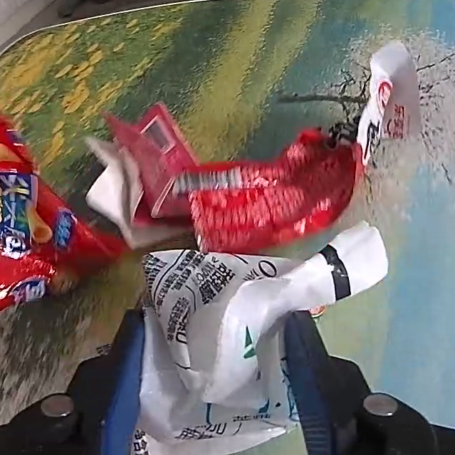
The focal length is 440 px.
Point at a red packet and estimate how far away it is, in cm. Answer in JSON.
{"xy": [246, 206], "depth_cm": 14.9}
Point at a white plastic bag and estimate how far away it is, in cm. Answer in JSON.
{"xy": [214, 380], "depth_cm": 10.5}
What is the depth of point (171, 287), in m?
0.118
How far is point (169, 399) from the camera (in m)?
0.108
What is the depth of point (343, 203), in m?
0.153
